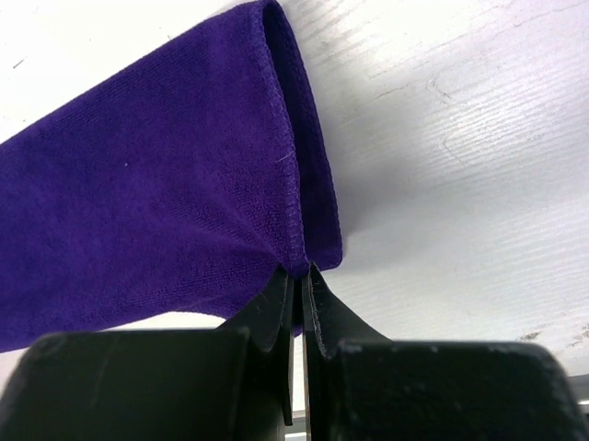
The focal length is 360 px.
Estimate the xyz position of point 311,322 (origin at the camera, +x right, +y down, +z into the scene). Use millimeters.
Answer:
(2, 22, 84)

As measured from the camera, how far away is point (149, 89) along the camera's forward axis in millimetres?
172

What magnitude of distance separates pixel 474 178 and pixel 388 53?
2.57 inches

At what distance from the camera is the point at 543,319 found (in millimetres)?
179

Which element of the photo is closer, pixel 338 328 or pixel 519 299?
pixel 338 328

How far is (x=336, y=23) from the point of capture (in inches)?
5.78

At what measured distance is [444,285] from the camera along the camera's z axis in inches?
7.27

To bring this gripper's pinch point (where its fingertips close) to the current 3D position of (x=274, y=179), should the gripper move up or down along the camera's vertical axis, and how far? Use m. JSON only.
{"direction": "up", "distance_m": 0.038}

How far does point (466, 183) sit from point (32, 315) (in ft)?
0.99

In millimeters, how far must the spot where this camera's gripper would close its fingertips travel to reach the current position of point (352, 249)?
49

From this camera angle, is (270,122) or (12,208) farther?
(12,208)

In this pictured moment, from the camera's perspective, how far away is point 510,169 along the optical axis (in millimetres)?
154

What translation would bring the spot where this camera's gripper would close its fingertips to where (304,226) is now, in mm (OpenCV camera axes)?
(2, -18, 29)

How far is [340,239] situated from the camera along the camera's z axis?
0.18m

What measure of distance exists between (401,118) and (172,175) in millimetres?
115

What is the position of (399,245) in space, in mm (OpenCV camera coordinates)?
(49, 10, 182)

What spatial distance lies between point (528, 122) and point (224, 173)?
131 mm

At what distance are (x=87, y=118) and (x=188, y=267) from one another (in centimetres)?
9.5

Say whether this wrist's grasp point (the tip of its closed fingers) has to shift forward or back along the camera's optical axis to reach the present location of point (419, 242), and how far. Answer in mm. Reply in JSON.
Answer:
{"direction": "forward", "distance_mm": 29}

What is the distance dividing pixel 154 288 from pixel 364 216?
131mm

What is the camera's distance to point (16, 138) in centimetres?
20.9

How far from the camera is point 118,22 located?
0.17 meters

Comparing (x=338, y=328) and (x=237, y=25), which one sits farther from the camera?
(x=237, y=25)

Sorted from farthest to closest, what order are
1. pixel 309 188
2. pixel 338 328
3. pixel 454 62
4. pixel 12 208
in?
pixel 12 208 → pixel 309 188 → pixel 454 62 → pixel 338 328

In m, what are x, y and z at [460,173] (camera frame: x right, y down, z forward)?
(0.070, -0.024, 0.159)

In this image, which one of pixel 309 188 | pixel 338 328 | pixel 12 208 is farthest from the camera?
pixel 12 208

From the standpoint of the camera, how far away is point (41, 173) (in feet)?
0.70
